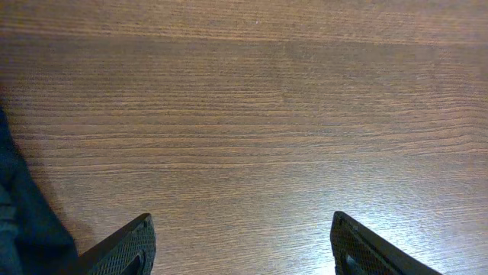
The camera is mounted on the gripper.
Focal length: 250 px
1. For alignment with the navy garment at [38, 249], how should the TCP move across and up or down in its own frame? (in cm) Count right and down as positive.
-14.2, 7.2
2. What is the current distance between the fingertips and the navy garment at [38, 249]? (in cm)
16.7
